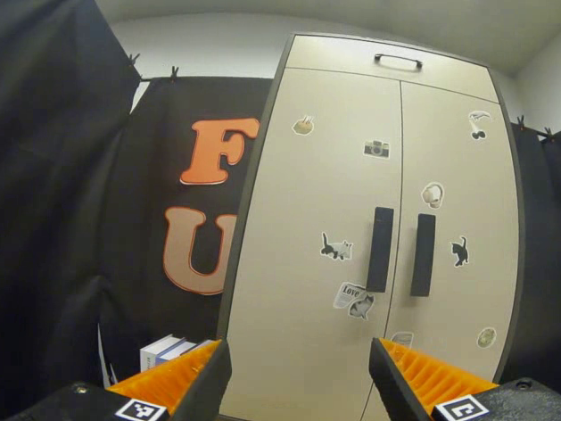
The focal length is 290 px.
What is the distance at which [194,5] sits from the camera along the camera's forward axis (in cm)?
138.7

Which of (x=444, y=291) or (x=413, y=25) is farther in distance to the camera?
(x=413, y=25)

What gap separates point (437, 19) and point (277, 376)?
86.54 inches

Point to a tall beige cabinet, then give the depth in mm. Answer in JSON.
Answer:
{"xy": [376, 238], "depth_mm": 413}

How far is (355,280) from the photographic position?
426 millimetres

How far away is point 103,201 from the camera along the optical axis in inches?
34.62

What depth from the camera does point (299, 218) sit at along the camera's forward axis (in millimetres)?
465

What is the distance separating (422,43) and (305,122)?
180.1 cm

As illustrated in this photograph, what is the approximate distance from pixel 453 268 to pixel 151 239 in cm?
95.4

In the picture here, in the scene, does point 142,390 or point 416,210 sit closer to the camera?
point 142,390

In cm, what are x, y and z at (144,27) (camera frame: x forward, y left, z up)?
(140.2, 97.4, 141.0)

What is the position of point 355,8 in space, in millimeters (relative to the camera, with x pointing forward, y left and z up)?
(1342, -447, 1470)

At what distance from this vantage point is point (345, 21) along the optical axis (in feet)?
4.84

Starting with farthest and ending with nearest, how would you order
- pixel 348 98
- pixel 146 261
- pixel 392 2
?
1. pixel 392 2
2. pixel 146 261
3. pixel 348 98

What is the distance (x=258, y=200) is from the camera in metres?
0.48

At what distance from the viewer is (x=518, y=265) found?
0.38m

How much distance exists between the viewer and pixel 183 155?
3.324 ft

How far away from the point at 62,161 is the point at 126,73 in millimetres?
522
